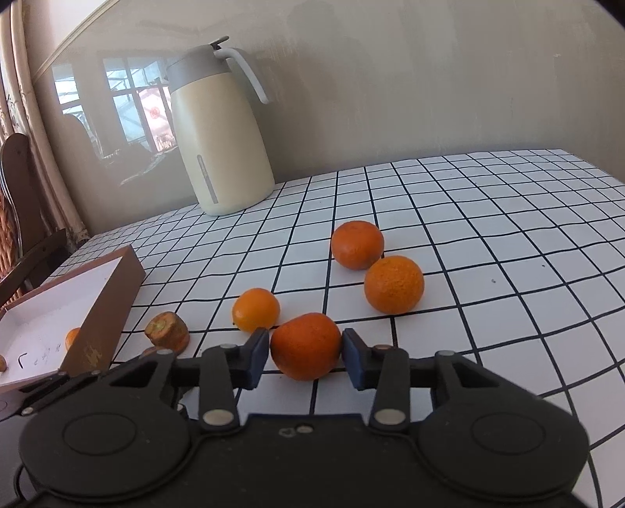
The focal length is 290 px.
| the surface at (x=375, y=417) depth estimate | 5.7 centimetres |
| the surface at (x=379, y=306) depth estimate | 17.9 centimetres |
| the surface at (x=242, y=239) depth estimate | 34.9 centimetres |
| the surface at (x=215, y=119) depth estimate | 36.7 centimetres |
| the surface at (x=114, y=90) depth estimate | 45.9 centimetres |
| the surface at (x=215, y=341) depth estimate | 20.7 centimetres |
